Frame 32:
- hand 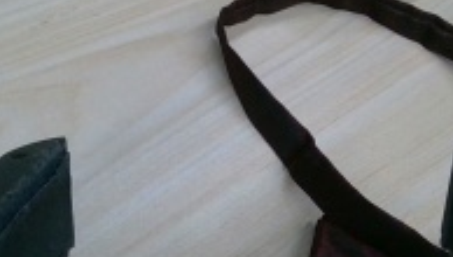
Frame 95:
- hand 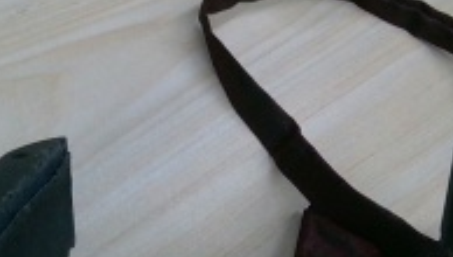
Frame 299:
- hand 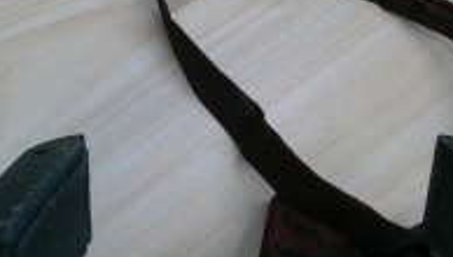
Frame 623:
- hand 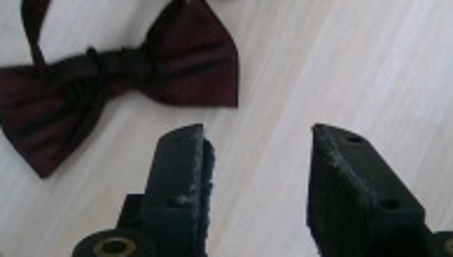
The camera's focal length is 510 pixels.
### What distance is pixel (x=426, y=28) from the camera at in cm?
about 27.8 cm

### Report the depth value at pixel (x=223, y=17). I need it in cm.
about 26.6 cm

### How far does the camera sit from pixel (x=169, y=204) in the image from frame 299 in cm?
about 15.9 cm

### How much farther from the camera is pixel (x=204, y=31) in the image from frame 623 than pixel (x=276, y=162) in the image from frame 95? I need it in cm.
7.0 cm

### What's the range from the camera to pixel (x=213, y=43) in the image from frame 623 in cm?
about 25.0 cm

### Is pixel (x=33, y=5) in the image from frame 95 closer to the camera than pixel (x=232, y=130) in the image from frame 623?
yes

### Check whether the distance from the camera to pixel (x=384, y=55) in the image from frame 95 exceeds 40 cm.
no

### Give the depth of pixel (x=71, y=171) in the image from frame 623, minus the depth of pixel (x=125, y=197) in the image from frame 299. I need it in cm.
10.0 cm

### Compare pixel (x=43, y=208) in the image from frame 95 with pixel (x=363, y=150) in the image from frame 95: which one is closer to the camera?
pixel (x=43, y=208) in the image from frame 95

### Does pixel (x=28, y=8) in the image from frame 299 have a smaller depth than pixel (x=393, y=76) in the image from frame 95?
yes

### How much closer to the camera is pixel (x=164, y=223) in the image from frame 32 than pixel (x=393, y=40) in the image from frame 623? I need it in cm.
11.1 cm

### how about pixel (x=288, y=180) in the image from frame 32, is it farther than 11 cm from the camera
yes

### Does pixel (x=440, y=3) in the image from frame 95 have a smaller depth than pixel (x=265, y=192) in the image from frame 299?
no

